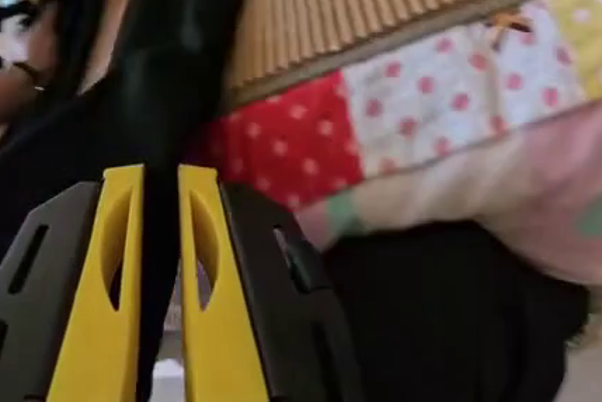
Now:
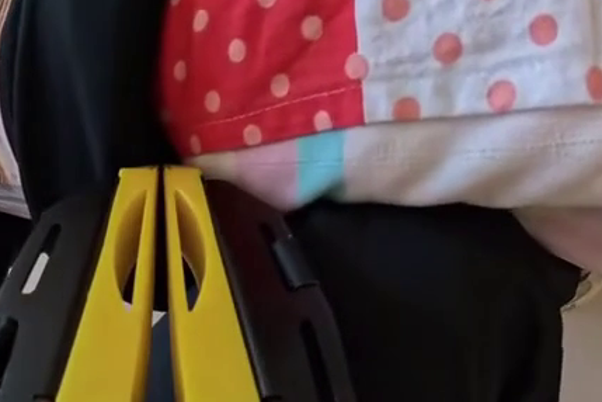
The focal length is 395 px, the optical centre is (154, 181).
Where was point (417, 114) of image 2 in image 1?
[394, 167]
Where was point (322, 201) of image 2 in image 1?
[343, 240]
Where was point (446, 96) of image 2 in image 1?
[410, 153]
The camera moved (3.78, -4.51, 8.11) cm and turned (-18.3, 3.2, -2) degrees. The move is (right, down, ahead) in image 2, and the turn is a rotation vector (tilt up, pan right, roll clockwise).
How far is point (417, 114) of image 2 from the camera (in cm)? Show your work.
Same point in image 1: (394, 167)
Lens distortion: too large to triangulate
Estimated depth ≈ 12.1 cm
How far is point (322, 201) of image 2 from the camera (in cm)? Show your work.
Same point in image 1: (343, 240)
Lens distortion: too large to triangulate
Estimated depth ≈ 16.2 cm
